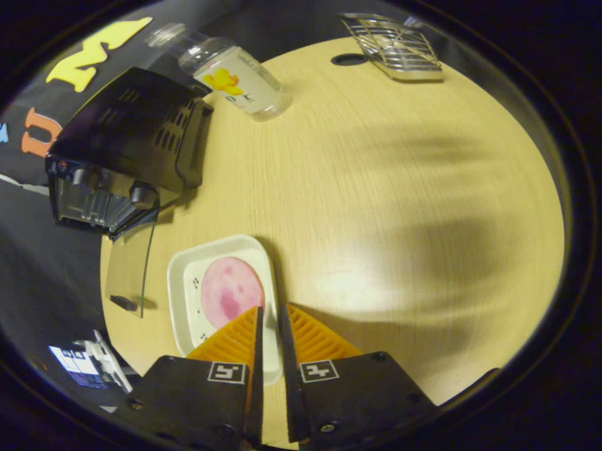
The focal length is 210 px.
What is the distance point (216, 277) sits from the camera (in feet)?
0.525

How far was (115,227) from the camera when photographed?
0.926 ft

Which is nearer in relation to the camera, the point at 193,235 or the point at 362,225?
the point at 362,225

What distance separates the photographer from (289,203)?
0.158 metres

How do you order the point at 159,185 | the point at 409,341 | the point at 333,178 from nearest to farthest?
the point at 409,341 < the point at 333,178 < the point at 159,185

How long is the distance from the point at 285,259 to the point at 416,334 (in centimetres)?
11.5

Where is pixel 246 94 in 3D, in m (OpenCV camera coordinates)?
(-0.045, -0.146, 0.150)

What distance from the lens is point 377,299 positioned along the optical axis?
0.113 metres

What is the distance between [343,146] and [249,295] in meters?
0.152

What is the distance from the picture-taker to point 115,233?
304mm

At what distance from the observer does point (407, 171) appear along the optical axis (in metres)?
0.122

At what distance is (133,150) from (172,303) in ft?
0.627

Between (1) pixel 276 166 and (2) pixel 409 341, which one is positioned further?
(1) pixel 276 166

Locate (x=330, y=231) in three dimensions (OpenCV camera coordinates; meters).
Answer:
(0.021, 0.005, 0.138)

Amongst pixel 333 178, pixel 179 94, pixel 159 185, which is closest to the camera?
pixel 333 178

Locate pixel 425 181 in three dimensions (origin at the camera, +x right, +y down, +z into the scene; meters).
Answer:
(0.087, -0.033, 0.115)

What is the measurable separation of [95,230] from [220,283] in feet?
1.319

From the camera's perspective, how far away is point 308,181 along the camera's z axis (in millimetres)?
155

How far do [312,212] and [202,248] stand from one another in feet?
0.355

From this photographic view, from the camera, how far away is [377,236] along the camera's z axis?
4.85 inches

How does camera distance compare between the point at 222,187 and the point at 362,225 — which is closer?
the point at 362,225

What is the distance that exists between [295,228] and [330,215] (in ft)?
0.094

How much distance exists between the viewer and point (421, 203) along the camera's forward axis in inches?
4.51
